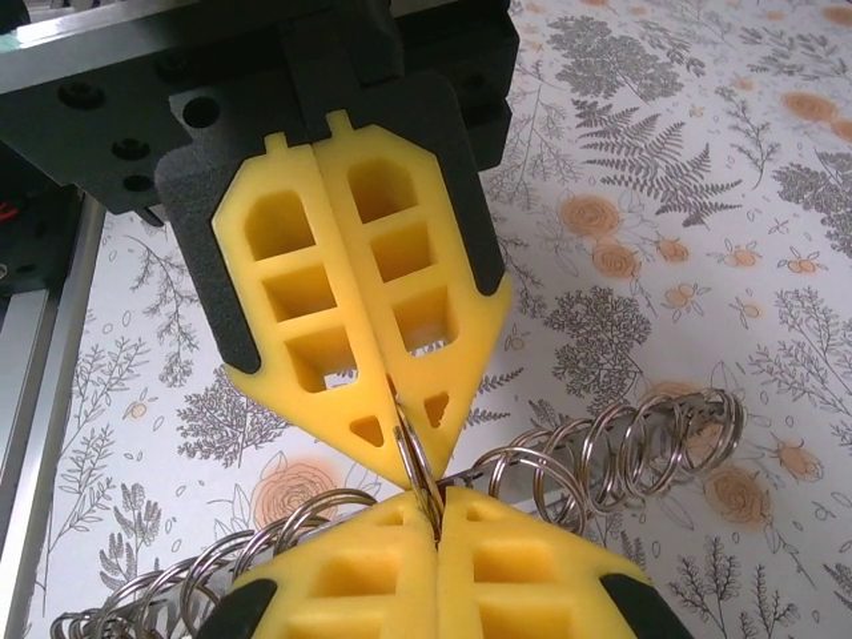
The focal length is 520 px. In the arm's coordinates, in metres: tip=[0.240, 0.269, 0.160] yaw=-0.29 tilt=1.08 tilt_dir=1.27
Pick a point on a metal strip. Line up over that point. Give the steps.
Metal strip: at (24, 538)
Spot straight below the gripper: (428, 622)
Error right in the image ≈ -0.182 m
Error up in the image ≈ 0.036 m
Image right, in the arm's axes = (cos(yaw), sin(yaw)) = (cos(-0.29), sin(-0.29)) = (0.958, -0.286)
Image up, in the arm's axes = (-sin(yaw), cos(yaw)) = (0.286, 0.958)
Move = error right * image right + error up * image up = -0.182 * (0.958, -0.286) + 0.036 * (0.286, 0.958) = (-0.164, 0.087) m
Target = tip + move = (0.240, 0.269) + (-0.164, 0.087) = (0.076, 0.356) m
Length of the move = sqrt((-0.164)^2 + 0.087^2) = 0.186 m
Lined up before the move (within 0.02 m)? 0.186 >= 0.02, so no
